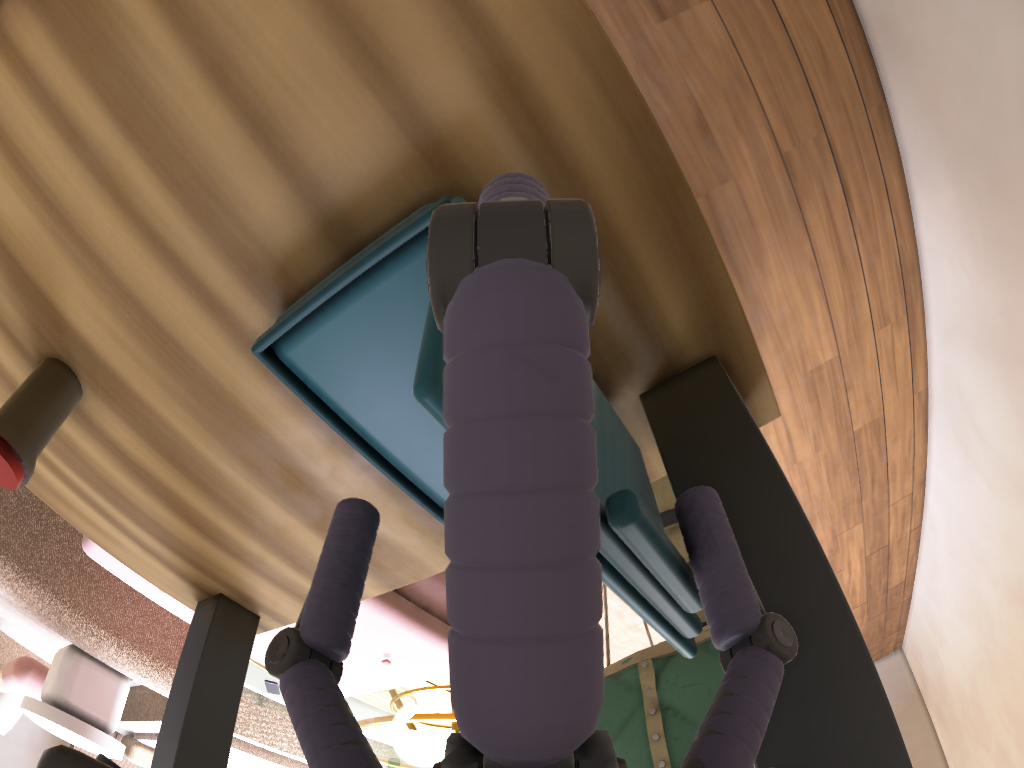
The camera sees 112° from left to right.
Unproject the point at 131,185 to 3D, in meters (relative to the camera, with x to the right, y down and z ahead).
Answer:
(-0.189, -0.099, 0.200)

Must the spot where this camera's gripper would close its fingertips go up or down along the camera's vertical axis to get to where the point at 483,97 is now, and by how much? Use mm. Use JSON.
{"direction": "up", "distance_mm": 130}

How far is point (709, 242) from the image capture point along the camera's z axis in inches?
9.35

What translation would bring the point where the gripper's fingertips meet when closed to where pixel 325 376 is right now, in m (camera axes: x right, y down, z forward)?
(-0.092, -0.015, 0.109)

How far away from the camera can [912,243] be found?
108.5 cm

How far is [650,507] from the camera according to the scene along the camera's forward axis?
0.218 metres

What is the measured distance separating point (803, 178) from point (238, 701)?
132.9 centimetres

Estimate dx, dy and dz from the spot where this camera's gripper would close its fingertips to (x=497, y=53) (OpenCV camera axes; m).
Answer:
(-0.009, -0.146, 0.052)

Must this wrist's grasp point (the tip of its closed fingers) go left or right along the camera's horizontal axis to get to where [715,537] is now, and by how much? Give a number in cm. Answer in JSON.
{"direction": "right", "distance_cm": 5.0}

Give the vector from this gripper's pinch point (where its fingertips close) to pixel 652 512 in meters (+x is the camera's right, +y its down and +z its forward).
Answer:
(0.058, 0.044, 0.084)

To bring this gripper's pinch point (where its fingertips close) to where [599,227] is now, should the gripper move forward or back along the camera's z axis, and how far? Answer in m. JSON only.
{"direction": "forward", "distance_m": 0.100}

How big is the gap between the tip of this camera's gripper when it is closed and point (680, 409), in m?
0.158

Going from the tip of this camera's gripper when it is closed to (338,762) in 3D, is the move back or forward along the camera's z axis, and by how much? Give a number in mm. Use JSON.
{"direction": "back", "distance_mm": 56}

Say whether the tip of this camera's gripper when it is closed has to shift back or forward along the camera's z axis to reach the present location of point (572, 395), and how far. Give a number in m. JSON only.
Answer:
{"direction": "back", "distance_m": 0.089}

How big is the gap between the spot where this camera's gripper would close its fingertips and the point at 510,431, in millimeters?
92

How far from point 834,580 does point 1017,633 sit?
2.054 m

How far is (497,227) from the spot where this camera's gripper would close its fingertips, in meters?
0.089

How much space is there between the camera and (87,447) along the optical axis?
301 millimetres

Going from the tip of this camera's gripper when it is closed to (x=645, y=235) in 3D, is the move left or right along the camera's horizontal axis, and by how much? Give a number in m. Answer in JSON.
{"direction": "right", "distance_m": 0.060}

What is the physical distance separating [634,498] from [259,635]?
1323 mm
